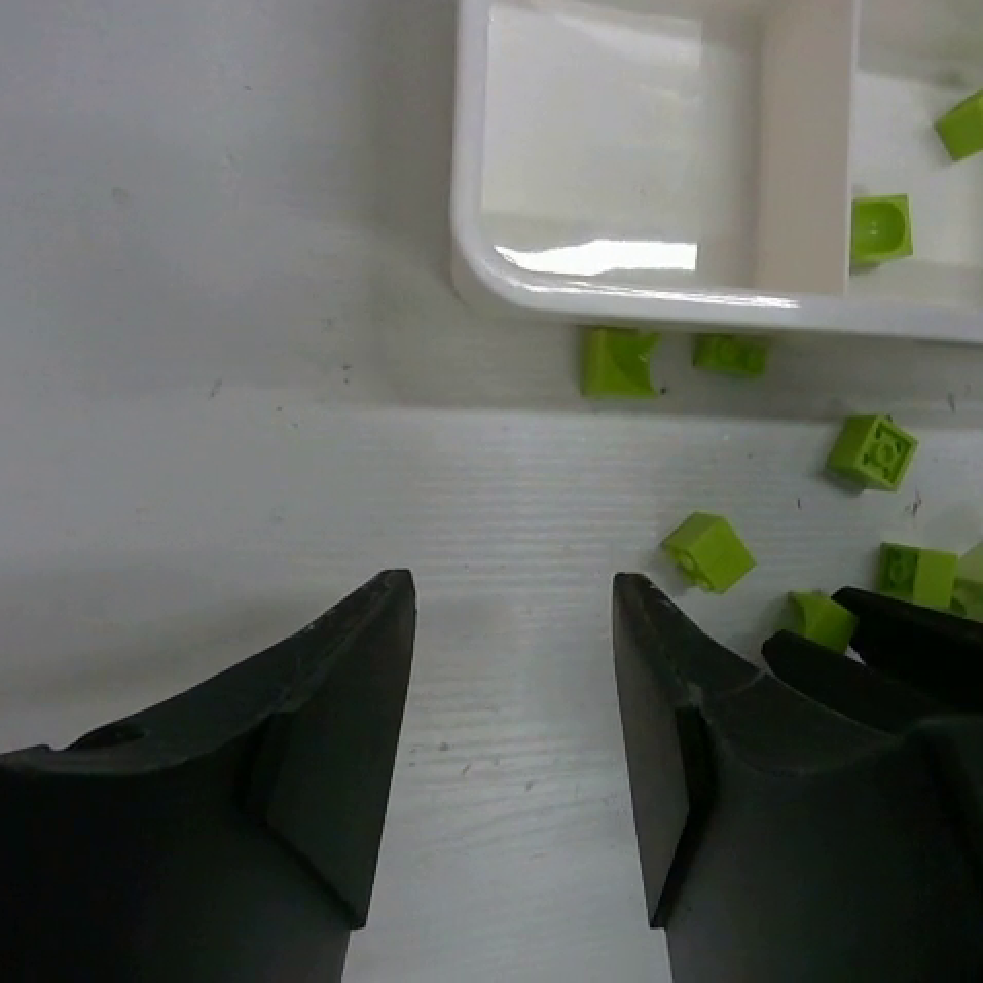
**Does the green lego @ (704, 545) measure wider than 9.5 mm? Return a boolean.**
true

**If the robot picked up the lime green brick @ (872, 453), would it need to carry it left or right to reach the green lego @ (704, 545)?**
left

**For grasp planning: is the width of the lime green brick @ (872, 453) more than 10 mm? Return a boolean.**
true

